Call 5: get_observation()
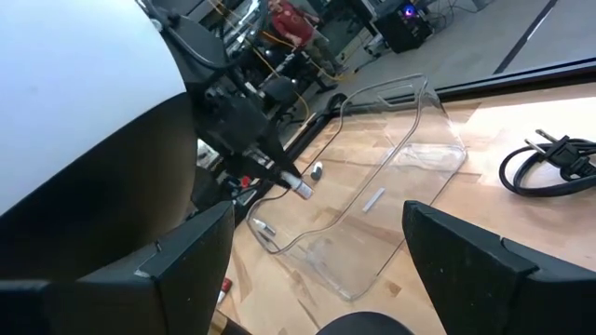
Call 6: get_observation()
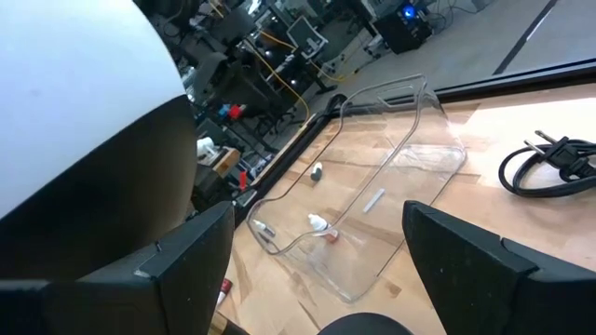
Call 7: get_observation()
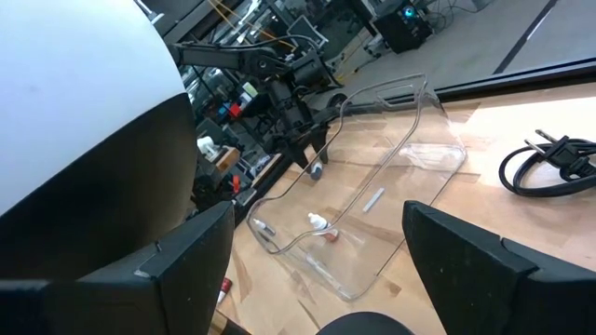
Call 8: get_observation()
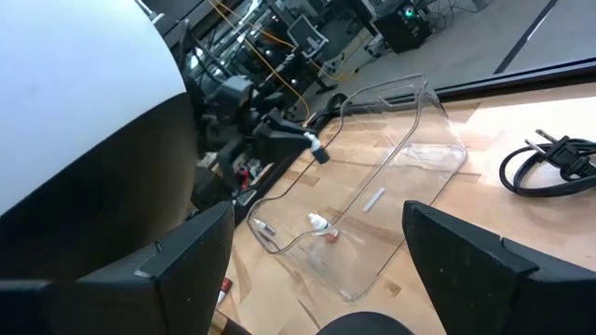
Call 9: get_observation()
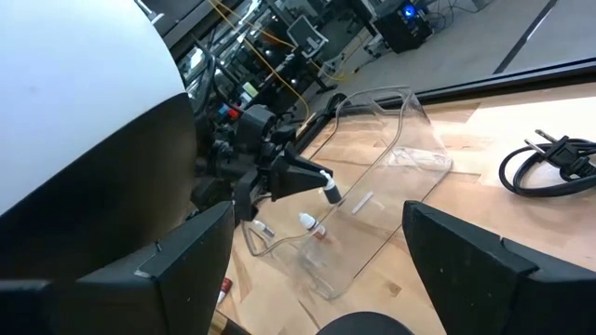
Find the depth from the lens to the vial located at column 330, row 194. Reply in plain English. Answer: 0.415 meters, roughly.
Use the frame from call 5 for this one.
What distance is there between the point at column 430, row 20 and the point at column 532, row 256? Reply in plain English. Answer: Around 3.887 meters.
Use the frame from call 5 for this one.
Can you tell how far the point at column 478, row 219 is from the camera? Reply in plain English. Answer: Maybe 0.282 meters.
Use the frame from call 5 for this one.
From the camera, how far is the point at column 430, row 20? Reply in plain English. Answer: 3.306 meters or so.
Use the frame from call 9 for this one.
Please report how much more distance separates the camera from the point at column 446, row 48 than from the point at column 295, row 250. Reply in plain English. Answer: Something like 2.198 meters.
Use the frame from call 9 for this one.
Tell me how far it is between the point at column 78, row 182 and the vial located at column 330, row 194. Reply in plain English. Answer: Close to 0.338 meters.
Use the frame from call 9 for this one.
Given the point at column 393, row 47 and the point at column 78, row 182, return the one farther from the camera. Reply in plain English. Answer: The point at column 393, row 47 is the more distant one.
